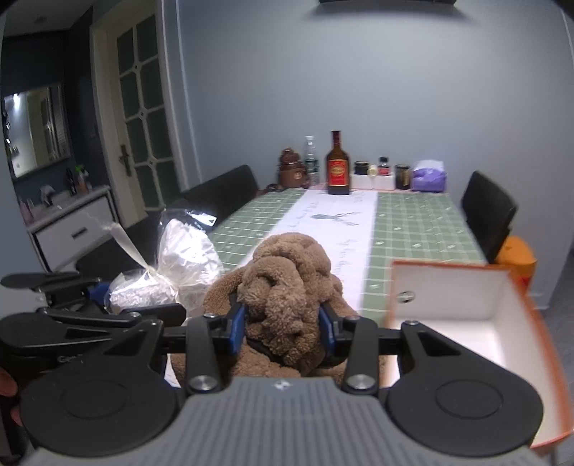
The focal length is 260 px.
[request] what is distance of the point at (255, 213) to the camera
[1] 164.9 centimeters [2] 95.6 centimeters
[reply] 2
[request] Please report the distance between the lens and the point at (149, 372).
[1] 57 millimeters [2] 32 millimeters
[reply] 1
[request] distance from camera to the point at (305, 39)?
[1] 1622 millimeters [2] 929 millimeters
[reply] 2
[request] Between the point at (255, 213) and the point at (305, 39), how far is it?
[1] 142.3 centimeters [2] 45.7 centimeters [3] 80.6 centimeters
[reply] 3
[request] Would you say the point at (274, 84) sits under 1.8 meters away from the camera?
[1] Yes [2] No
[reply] 1
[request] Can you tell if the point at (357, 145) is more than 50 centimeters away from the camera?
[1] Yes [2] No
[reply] 1
